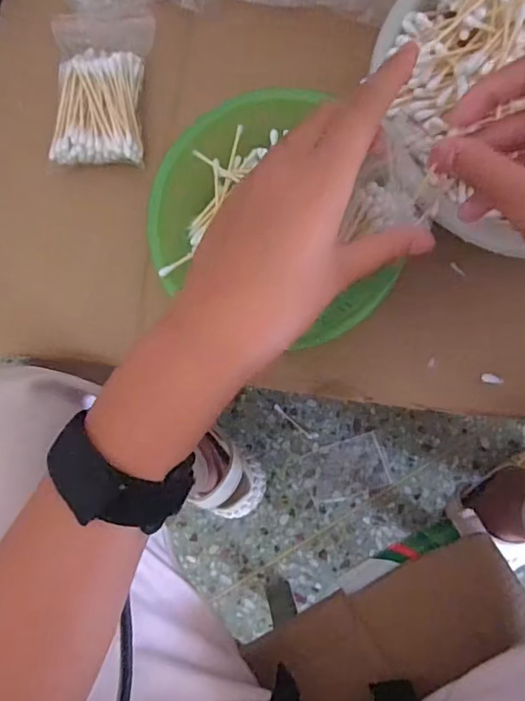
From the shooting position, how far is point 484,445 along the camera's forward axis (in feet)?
2.509

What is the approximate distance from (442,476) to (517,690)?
0.447 meters

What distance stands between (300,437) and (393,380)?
0.454 m

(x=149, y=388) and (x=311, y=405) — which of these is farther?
(x=311, y=405)

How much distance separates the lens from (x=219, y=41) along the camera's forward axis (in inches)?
14.73

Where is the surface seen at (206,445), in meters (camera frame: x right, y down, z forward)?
(-0.073, 0.123, 0.686)

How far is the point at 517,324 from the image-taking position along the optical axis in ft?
1.102

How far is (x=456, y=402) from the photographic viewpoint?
0.348 m

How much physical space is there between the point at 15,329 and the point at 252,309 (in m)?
0.259

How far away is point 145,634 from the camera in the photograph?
30.2 centimetres

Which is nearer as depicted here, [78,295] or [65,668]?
[65,668]

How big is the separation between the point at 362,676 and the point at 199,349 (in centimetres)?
35.6

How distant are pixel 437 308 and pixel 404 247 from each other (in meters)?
0.101

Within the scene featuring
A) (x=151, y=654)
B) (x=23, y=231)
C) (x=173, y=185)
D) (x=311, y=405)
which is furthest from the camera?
(x=311, y=405)

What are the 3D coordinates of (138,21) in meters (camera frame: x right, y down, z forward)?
(-0.089, -0.237, 0.378)

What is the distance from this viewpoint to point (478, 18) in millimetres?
270

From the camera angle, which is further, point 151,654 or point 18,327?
point 18,327

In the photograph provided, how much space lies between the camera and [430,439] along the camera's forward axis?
0.775 metres

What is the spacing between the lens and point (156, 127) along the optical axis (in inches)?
15.41

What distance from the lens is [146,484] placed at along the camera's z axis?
8.81 inches

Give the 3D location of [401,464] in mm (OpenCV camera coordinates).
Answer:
(204, 168, 772)

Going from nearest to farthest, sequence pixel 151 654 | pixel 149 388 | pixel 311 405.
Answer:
pixel 149 388 → pixel 151 654 → pixel 311 405

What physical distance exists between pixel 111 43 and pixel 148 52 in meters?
0.027
